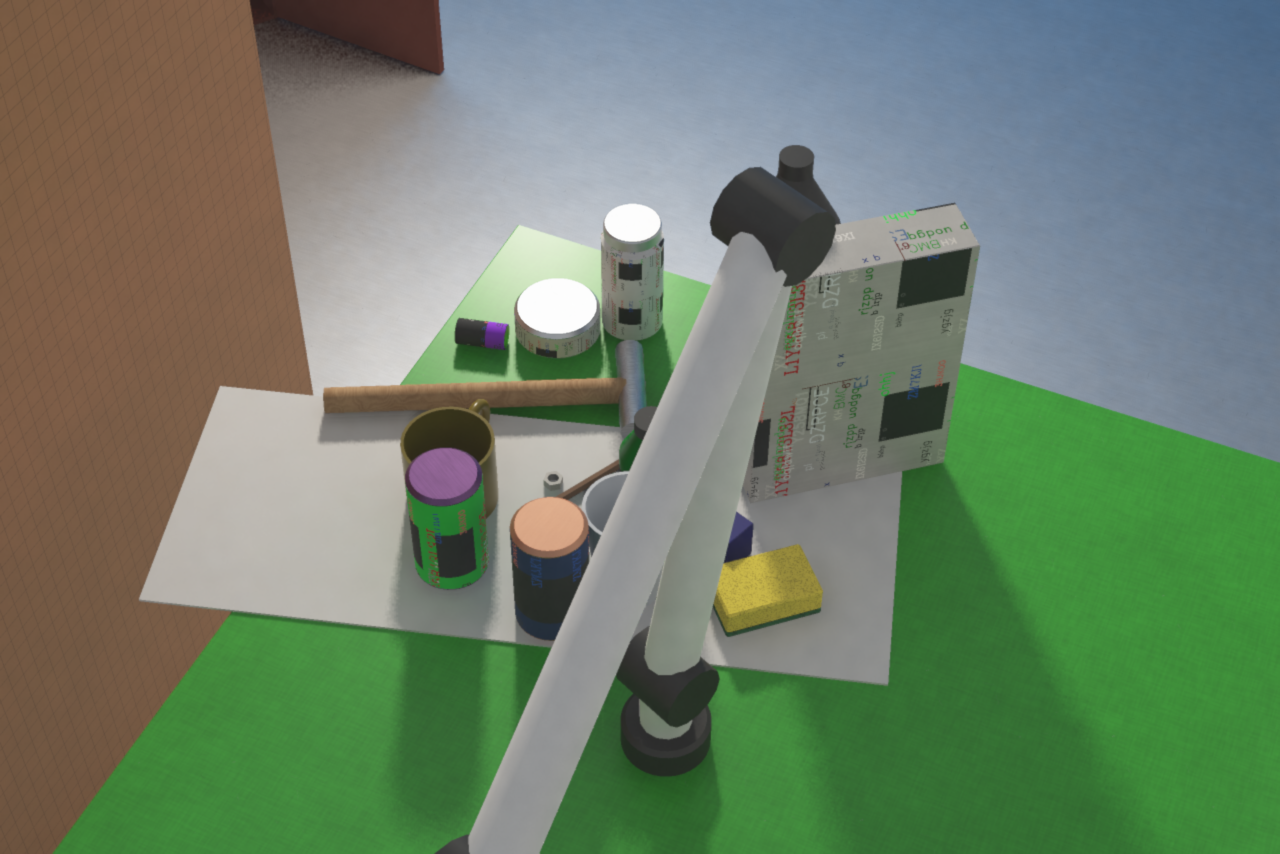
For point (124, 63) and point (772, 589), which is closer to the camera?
point (772, 589)

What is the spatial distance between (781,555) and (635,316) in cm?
32.2

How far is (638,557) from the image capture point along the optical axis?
128.6cm

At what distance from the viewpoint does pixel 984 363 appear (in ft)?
9.880

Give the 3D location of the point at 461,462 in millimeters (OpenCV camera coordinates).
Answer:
(-153, 30, 1759)

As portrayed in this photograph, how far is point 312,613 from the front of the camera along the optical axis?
1801 mm

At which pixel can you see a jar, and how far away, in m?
(632, 272), 1.961 m

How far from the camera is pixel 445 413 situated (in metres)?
1.869

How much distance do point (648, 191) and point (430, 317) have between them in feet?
1.431

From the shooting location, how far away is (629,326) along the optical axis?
2014 millimetres

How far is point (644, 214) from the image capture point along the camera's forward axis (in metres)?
1.962

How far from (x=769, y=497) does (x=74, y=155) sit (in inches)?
28.28

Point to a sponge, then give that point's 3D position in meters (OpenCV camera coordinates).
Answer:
(766, 590), at (0.110, 0.142, 1.782)

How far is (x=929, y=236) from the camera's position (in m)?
1.730

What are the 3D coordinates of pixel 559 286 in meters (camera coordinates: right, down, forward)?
(-0.080, -0.139, 2.038)

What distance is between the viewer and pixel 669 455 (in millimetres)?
1304

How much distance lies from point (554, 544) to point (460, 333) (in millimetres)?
382

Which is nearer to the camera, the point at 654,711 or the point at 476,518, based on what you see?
the point at 654,711

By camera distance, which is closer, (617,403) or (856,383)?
(856,383)
